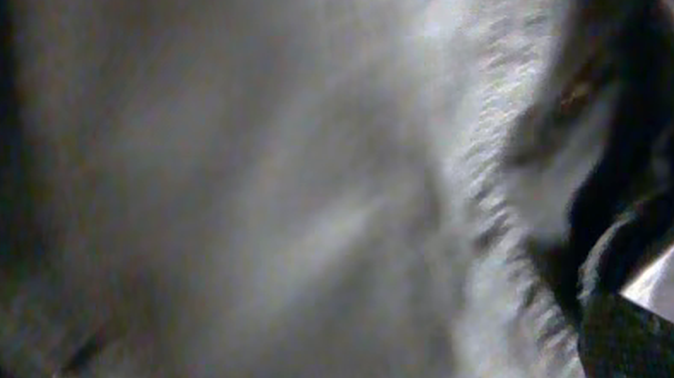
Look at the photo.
[request] Relative move from jaws to the shorts at (283, 74) in cm?
[reply] Left 0.5 cm; up 3.7 cm; forward 2.1 cm
